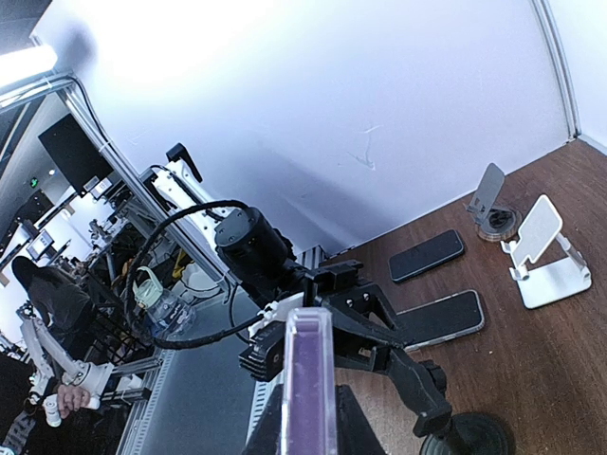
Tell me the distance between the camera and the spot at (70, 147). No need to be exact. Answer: around 72 centimeters
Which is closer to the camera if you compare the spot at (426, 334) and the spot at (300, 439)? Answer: the spot at (300, 439)
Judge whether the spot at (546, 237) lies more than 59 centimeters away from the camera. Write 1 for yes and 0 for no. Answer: 0
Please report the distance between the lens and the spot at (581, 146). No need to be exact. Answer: around 52 centimeters
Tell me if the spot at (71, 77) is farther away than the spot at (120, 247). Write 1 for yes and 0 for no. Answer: 0
